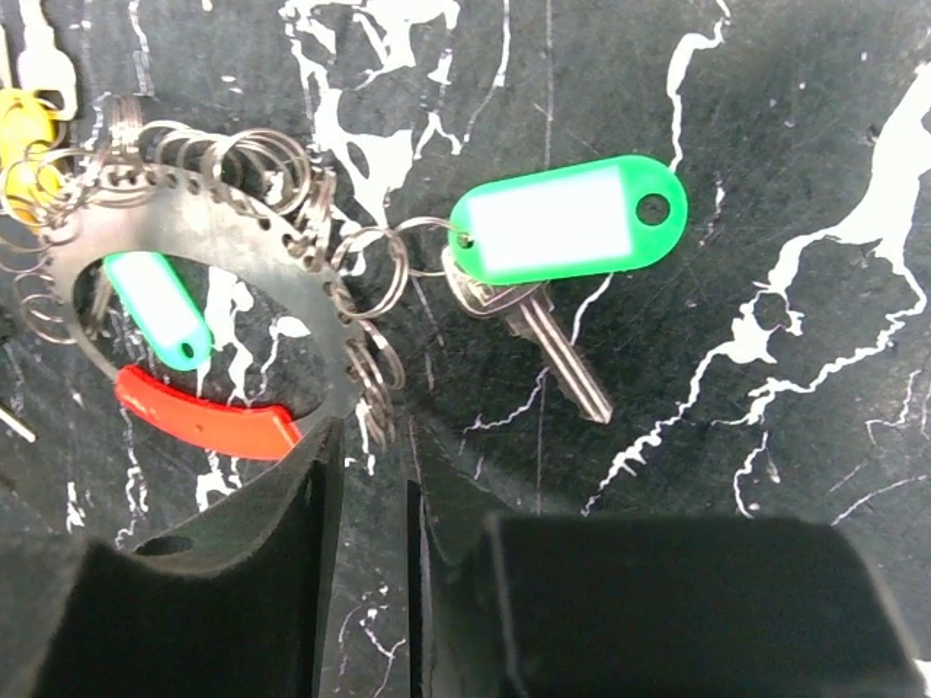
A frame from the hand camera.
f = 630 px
<question>In image pixels, stepping by dx = x of the small green tag at (586, 218) minus x of the red plastic segment at (248, 432) moves you which way, left or right?</question>
<answer>right</answer>
<question>To pass between the small green tag at (586, 218) and the red plastic segment at (248, 432) without going around either, which side of the small green tag at (586, 218) should the fingers skim past, left or right?</question>
<answer>left</answer>
<question>Ranking the objects by how close they appear to the image's bottom edge, closest first, does the red plastic segment at (248, 432) rank above the small green tag at (586, 218)?</question>
<answer>yes</answer>
